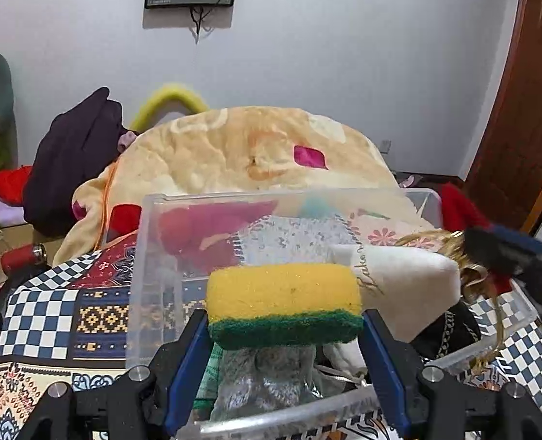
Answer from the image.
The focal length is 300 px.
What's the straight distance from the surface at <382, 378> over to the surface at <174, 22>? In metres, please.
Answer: Roughly 1.482 m.
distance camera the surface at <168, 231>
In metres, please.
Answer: Roughly 0.220 m.
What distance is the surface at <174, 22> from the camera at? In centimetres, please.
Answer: Roughly 109.9 cm.
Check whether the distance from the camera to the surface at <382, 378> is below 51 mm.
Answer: No.
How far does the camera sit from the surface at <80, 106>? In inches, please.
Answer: Roughly 28.0 in.
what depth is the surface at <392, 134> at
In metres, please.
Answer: Roughly 1.744 m.
